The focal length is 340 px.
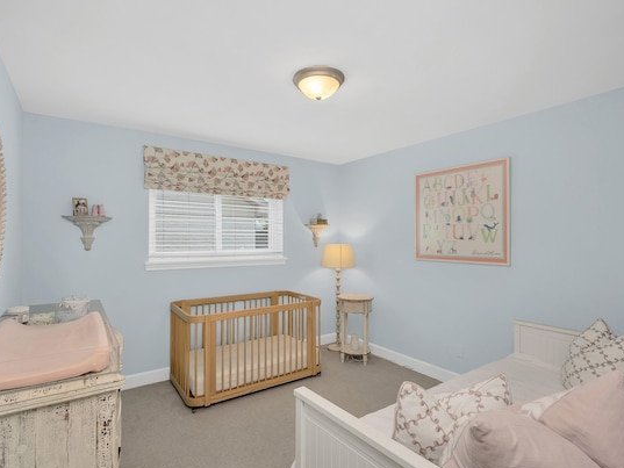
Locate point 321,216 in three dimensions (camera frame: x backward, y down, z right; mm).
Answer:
(-4310, -223, 107)

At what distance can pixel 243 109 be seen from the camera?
2568 millimetres

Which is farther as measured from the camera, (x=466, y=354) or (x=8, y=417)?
(x=466, y=354)

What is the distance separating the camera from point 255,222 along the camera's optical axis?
3.83 m

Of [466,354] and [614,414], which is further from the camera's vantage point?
[466,354]

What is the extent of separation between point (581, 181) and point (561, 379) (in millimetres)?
1372

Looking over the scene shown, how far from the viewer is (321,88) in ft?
6.61

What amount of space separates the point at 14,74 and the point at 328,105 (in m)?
2.03

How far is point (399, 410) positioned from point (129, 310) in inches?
105

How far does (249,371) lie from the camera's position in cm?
293

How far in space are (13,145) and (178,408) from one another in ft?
7.36

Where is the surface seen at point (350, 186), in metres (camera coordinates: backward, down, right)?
(-4.38, -0.61, 0.48)

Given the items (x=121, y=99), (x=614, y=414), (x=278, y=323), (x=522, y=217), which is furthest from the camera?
(x=278, y=323)

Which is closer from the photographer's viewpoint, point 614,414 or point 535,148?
point 614,414

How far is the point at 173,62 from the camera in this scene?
1.86 m

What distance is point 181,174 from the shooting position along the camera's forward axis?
3.19 m

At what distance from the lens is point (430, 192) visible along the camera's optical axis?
342 centimetres

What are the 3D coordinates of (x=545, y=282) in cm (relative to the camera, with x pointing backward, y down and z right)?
(-268, 37, 178)

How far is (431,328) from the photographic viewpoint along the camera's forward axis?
345cm

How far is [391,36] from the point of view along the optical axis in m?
1.68

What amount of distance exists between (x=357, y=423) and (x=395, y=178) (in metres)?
3.05

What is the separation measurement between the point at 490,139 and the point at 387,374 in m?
2.40

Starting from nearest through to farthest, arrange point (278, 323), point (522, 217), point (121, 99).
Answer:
point (121, 99), point (522, 217), point (278, 323)
